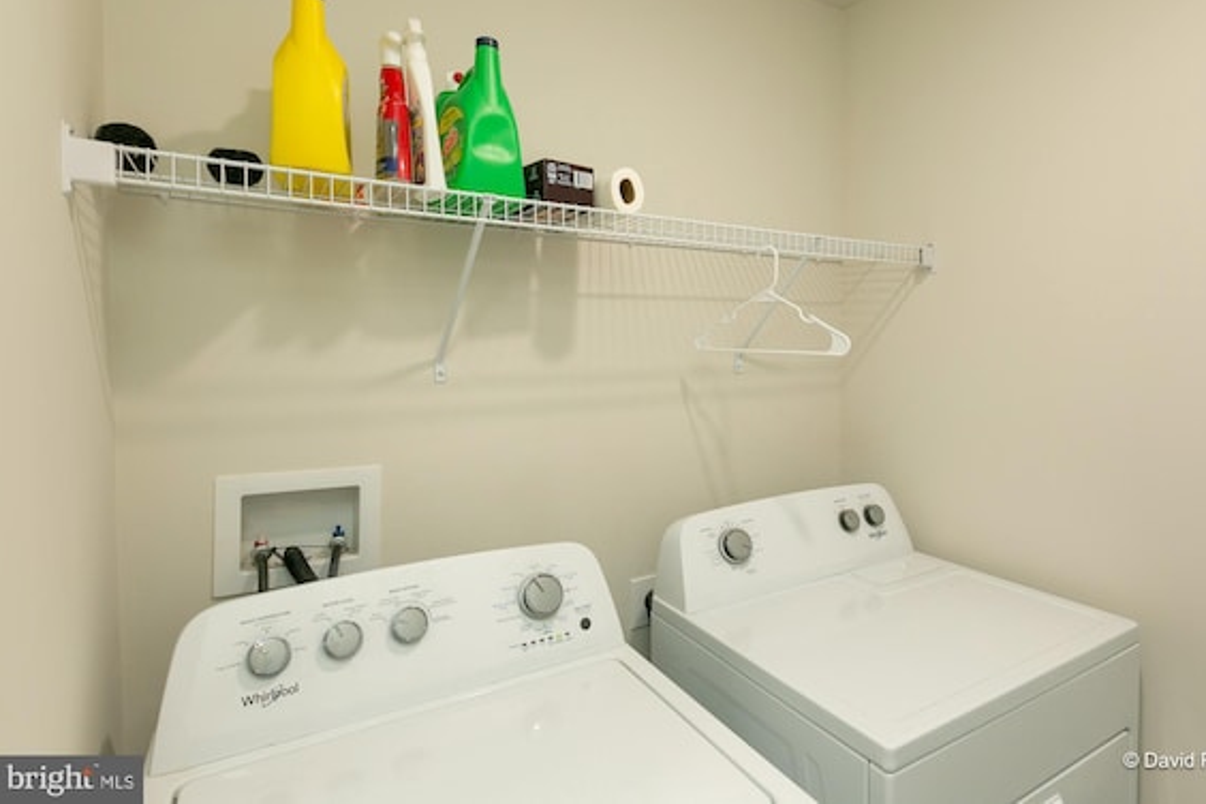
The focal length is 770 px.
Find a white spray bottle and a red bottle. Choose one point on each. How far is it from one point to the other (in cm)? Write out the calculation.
White spray bottle: pixel (422, 116), depth ≈ 116.2 cm
Red bottle: pixel (392, 116), depth ≈ 116.2 cm
Offset across the image ≈ 4.5 cm
Depth offset = 116.2 - 116.2 = 0.0 cm
Straight-line distance = √(offset across the image² + depth offset²) = √(4.5² + 0.0²) = 4.5 cm
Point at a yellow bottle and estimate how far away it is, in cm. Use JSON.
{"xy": [311, 101], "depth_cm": 106.4}
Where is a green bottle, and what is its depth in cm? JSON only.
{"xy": [482, 131], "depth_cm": 119.3}
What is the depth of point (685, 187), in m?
1.705
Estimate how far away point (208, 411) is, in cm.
120.9
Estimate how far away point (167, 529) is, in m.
1.189
